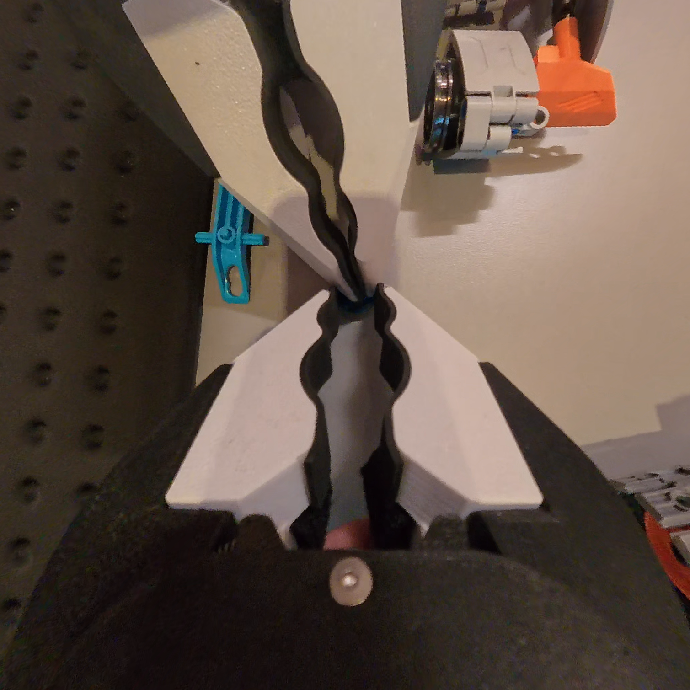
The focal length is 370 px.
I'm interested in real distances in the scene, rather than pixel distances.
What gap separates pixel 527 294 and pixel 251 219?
0.12 meters

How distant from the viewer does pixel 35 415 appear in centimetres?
14.7

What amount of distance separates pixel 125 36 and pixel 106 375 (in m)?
0.11

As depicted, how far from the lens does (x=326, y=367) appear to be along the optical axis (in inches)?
4.30

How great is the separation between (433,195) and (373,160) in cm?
6.4

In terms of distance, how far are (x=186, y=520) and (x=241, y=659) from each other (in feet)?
0.08

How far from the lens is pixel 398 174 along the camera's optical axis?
0.345ft

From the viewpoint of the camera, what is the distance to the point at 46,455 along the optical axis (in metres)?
0.15

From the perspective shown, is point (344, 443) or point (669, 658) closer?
point (669, 658)

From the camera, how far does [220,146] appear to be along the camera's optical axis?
0.10m

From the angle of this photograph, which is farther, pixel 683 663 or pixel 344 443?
pixel 344 443

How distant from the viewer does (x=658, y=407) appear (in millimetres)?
144

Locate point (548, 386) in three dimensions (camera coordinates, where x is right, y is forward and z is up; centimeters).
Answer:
(8.4, 14.9, -1.6)

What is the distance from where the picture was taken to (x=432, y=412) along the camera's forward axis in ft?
0.26

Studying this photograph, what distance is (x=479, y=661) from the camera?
0.04m

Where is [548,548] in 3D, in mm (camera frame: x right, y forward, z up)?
(32, 58, -31)

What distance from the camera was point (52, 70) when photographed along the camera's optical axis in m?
0.15

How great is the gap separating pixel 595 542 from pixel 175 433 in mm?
77

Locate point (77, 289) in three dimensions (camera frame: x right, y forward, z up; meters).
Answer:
(-0.105, 0.147, 0.022)

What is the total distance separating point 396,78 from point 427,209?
2.85 inches
